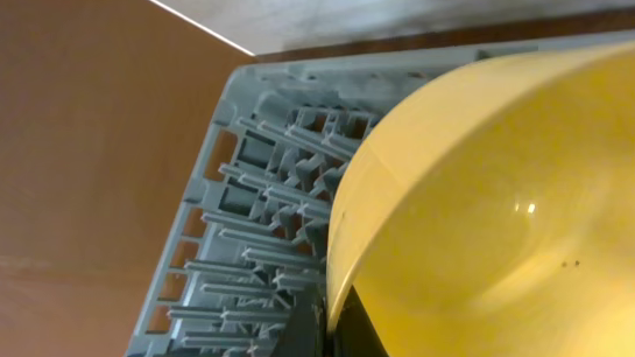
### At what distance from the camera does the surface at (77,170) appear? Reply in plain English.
That's 21.9 inches.

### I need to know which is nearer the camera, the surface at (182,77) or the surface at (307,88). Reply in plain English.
Going with the surface at (307,88).

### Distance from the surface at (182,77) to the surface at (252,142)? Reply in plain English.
I get 9.1 inches.

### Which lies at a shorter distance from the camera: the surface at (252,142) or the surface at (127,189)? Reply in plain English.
The surface at (252,142) is closest.

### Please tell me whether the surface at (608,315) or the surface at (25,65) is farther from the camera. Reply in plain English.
The surface at (25,65) is further.

